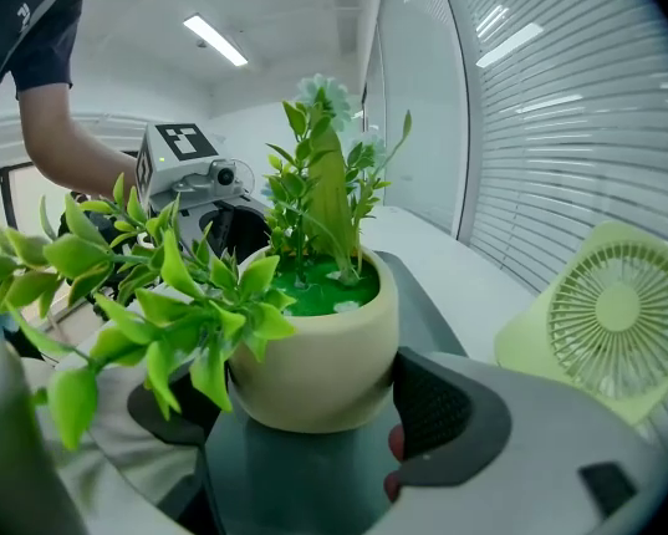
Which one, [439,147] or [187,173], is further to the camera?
[439,147]

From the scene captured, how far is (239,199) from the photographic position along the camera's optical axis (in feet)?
0.623

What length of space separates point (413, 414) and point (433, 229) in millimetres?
599

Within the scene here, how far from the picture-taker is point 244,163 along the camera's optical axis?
2594mm

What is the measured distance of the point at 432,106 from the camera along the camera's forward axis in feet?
1.762

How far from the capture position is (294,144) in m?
2.644

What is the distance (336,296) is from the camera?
0.106m

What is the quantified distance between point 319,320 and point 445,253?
0.419 meters

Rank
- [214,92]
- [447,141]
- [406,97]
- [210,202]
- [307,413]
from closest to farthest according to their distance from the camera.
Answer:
[307,413] < [210,202] < [447,141] < [406,97] < [214,92]

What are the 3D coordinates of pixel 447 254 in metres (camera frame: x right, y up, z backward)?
(0.255, 0.026, -0.395)

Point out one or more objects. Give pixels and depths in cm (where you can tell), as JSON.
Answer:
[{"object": "pot", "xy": [319, 350], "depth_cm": 7.2}, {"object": "fan", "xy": [612, 319]}]

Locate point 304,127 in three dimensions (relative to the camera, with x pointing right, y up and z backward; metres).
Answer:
(-0.016, 0.084, -0.094)

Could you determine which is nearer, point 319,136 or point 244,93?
point 319,136

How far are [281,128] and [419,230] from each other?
122.41 inches

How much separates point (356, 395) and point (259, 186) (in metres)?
3.486

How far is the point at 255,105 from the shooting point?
2.303 metres

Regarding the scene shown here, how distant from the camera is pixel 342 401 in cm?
8.3

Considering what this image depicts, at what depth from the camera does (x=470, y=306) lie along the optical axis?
23.5 centimetres
